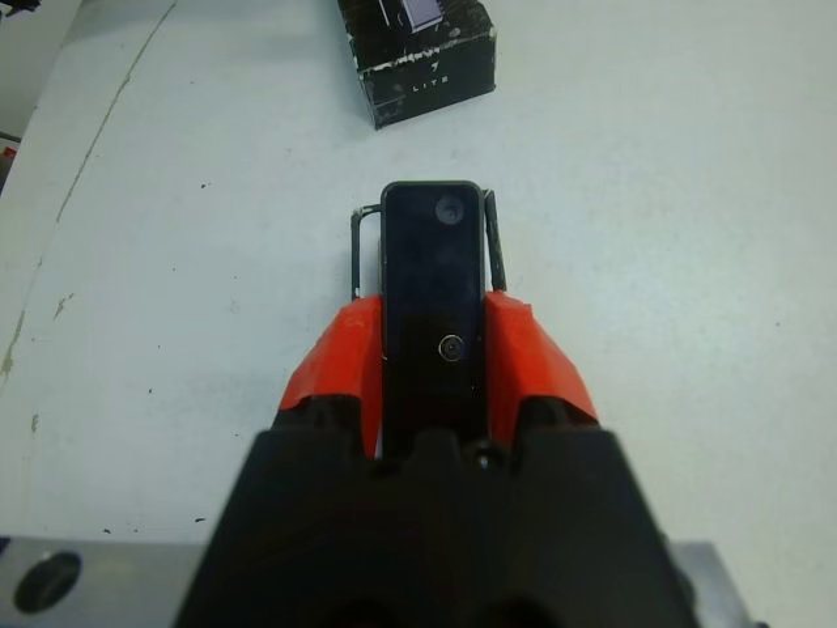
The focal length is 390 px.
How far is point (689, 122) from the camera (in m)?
0.149
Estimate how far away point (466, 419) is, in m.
0.109
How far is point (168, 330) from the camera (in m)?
0.151
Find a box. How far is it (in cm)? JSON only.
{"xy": [423, 52], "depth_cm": 14.4}
